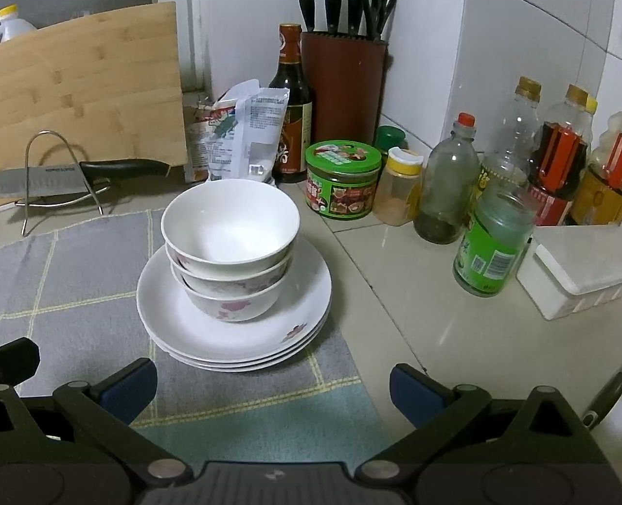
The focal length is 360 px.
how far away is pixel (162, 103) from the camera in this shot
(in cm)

About 44.8 cm.

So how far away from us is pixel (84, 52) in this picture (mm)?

About 376 mm.

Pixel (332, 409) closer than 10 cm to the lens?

No.

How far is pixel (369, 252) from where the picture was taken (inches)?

About 17.5 in.

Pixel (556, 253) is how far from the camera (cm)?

About 35.5 cm.

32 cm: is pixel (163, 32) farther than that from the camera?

Yes.

